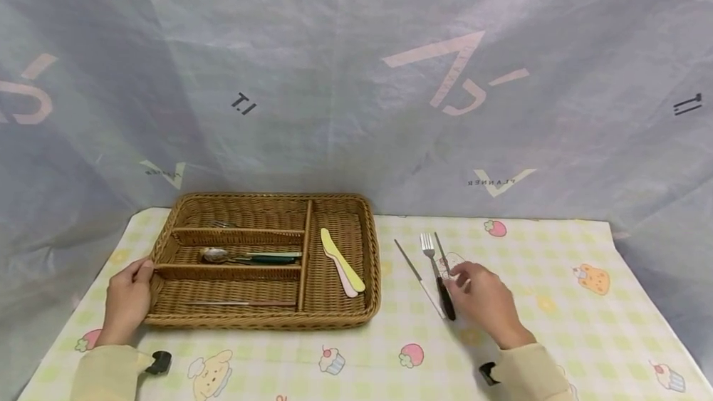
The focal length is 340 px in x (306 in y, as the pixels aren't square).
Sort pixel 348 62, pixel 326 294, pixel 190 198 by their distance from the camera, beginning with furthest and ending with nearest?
pixel 190 198 > pixel 326 294 > pixel 348 62

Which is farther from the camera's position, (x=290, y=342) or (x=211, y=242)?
(x=211, y=242)

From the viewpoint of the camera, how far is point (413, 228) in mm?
729

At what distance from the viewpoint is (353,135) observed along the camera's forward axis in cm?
52.0

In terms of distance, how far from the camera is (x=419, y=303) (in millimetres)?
599

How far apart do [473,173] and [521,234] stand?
0.671 feet

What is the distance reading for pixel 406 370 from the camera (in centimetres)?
52.7

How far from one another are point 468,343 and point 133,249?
644mm

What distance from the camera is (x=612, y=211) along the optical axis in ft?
2.30

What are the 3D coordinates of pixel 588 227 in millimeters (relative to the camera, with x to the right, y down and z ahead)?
(487, 64, 740)

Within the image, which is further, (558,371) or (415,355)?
(415,355)

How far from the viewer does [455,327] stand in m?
0.58

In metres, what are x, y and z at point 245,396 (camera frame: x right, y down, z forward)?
(-0.162, 0.315, 0.489)

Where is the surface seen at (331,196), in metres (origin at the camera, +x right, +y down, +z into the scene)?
(-0.053, -0.009, 0.705)

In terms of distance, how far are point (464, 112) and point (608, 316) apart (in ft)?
1.53

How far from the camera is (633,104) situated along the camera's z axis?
0.49 metres

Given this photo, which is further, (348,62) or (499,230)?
(499,230)

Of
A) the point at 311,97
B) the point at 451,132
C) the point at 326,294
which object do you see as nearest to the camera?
the point at 311,97

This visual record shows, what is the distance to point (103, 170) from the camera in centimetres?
57.6

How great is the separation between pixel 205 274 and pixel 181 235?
10.8cm

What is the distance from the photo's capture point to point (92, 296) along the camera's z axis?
57.9 centimetres

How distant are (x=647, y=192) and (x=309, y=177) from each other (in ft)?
1.96

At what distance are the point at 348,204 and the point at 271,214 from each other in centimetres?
16.7
